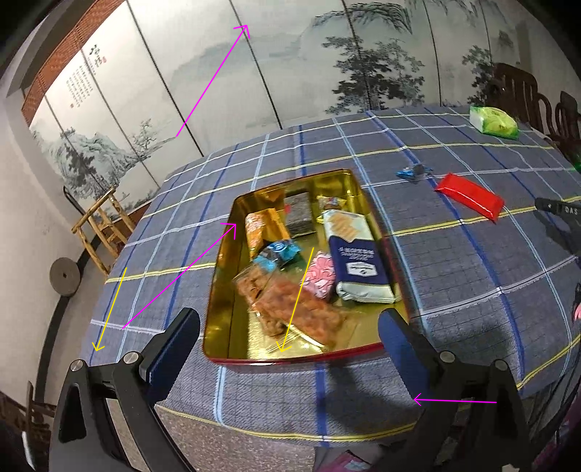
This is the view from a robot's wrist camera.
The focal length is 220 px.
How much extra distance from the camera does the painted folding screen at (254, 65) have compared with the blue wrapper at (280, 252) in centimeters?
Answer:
55.8
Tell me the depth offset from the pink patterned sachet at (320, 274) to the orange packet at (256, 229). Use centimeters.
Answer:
6.1
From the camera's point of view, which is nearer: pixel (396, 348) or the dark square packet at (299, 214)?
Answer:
pixel (396, 348)
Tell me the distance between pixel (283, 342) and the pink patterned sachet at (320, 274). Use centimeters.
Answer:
7.8
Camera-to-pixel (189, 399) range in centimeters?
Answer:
18.6
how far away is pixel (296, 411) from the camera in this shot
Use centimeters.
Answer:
15.9
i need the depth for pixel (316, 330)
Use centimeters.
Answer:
18.4
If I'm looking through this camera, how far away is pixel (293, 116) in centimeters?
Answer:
103.0
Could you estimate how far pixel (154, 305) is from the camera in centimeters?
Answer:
29.6
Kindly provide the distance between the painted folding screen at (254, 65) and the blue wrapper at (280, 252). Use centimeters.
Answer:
106.3
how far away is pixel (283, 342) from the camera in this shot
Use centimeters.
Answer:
20.9
